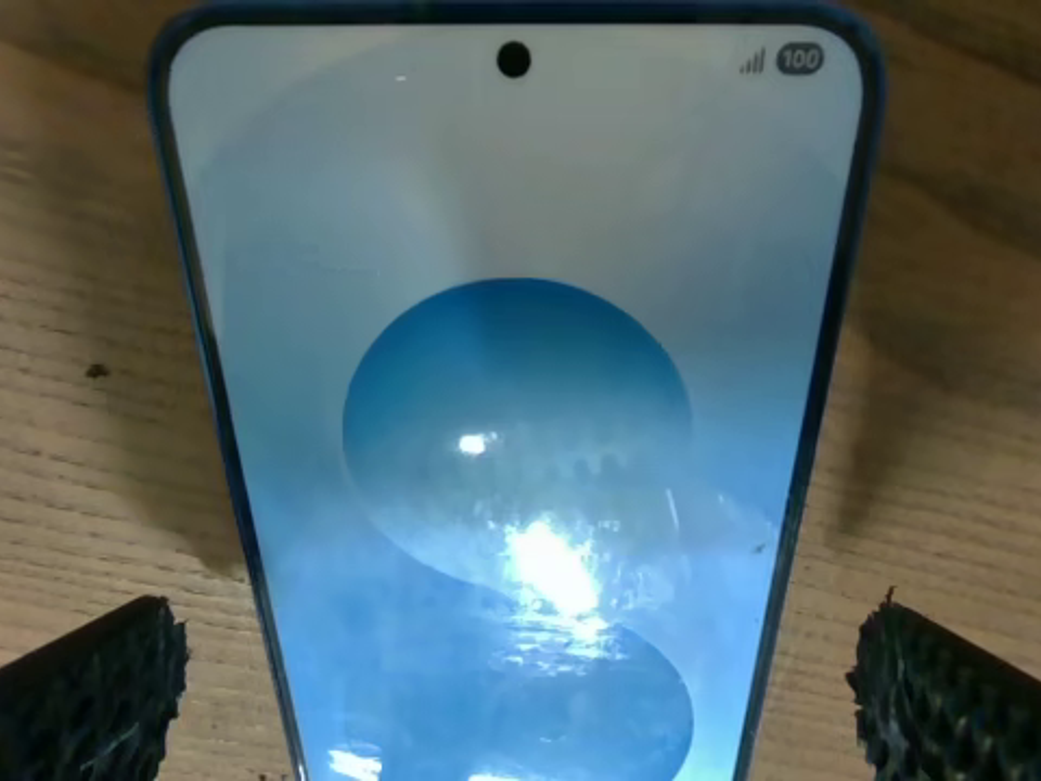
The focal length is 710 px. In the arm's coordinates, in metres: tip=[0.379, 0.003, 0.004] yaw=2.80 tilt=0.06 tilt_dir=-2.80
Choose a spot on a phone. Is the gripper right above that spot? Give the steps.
Phone: at (510, 437)
Where the gripper would land: (517, 607)
Offset right in the image: about -0.002 m
Offset up in the image: about 0.028 m
Image right, in the arm's axes = (cos(yaw), sin(yaw)) = (cos(2.80), sin(2.80)) = (-0.942, 0.335)
Image up, in the arm's axes = (-sin(yaw), cos(yaw)) = (-0.335, -0.942)
Move = offset right * image right + offset up * image up = -0.002 * (-0.942, 0.335) + 0.028 * (-0.335, -0.942) = (-0.007, -0.027) m
New position = tip + move = (0.379, 0.003) + (-0.007, -0.027) = (0.372, -0.024) m
Length of the move = sqrt((-0.007)^2 + (-0.027)^2) = 0.028 m
Lined up (within 0.02 m)? 0.028 >= 0.02, so no
